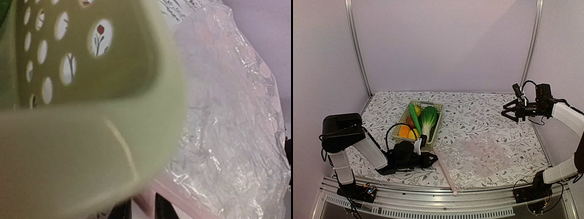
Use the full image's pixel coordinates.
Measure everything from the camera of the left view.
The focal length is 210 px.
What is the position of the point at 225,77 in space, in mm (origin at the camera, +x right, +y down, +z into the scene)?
(118, -46, 285)

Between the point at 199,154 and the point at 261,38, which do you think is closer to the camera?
the point at 199,154

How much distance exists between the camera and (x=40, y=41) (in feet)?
0.218

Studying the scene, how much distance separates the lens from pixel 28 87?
7.6 cm

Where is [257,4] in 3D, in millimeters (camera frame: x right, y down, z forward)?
(362, -327, 530)

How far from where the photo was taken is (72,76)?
0.051m

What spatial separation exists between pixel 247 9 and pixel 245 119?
0.466 metres

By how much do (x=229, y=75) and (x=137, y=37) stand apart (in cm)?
30.2

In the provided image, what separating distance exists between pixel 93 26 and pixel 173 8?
0.237 metres

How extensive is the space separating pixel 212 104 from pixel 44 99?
0.194 metres

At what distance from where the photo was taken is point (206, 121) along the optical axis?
205 millimetres

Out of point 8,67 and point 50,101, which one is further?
point 8,67

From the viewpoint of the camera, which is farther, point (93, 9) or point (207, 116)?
point (207, 116)

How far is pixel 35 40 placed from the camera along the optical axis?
70mm

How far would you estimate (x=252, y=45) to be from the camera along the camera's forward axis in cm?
58.4

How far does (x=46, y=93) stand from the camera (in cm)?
6.3

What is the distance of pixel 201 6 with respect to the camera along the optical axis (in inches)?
13.53

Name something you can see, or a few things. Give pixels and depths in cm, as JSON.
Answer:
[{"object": "zipper", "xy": [197, 213], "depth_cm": 15.0}]
